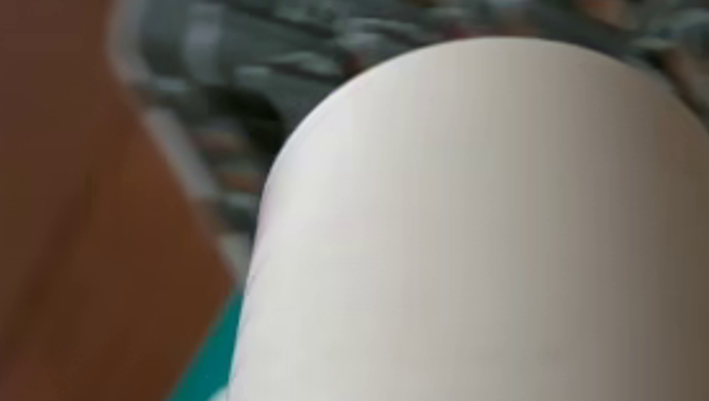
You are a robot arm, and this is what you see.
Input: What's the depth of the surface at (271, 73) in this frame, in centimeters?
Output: 51.5
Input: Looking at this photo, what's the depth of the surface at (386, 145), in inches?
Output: 3.7
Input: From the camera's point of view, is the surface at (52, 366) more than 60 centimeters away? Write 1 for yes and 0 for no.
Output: 1
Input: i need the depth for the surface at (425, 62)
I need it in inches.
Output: 3.9
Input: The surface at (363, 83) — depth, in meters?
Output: 0.104
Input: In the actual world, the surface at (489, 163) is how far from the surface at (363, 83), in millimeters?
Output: 22
